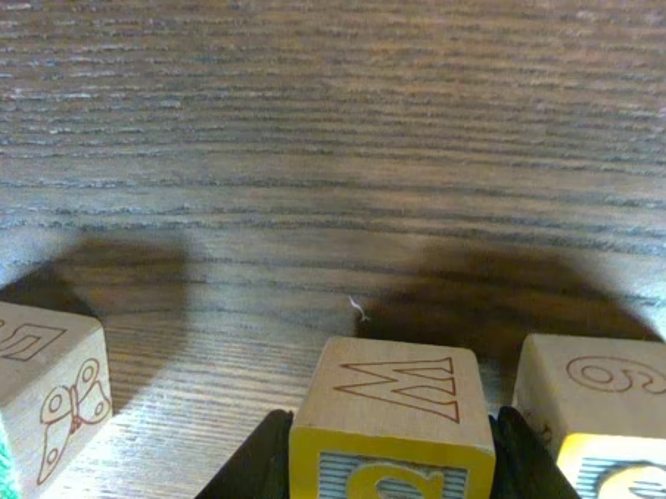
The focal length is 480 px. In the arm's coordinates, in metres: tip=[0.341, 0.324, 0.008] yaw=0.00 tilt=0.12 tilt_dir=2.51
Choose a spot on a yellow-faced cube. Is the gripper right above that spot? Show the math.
Yellow-faced cube: at (656, 454)
Spot straight below the gripper: (364, 438)
Error right in the picture ≈ 0.047 m
Error up in the picture ≈ 0.012 m, ignoring height (the point only appears below the landing spot because of the viewpoint)
Picture right, in the arm's axes = (cos(yaw), sin(yaw)) = (cos(0.00), sin(0.00)) = (1.000, 0.000)
Picture up, in the arm's axes = (-sin(yaw), cos(yaw)) = (0.000, 1.000)
Move = error right × picture right + error up × picture up = 0.047 × (1.000, 0.000) + 0.012 × (0.000, 1.000) = (0.047, 0.012) m
New position = tip + move = (0.341, 0.324) + (0.047, 0.012) = (0.388, 0.336) m
Length of the move = √(0.047² + 0.012²) = 0.049 m
Lined up (within 0.02 m)? 0.049 ≥ 0.02, so no
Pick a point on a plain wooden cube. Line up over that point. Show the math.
Plain wooden cube: at (391, 446)
Spot straight below the gripper: (364, 438)
Error right in the picture ≈ 0.006 m
Error up in the picture ≈ 0.015 m
Picture right, in the arm's axes = (cos(yaw), sin(yaw)) = (cos(0.00), sin(0.00)) = (1.000, 0.000)
Picture up, in the arm's axes = (-sin(yaw), cos(yaw)) = (0.000, 1.000)
Move = error right × picture right + error up × picture up = 0.006 × (1.000, 0.000) + 0.015 × (0.000, 1.000) = (0.006, 0.015) m
New position = tip + move = (0.341, 0.324) + (0.006, 0.015) = (0.347, 0.339) m
Length of the move = √(0.006² + 0.015²) = 0.016 m
Lined up before the move (within 0.02 m)? 0.016 < 0.02, so yes
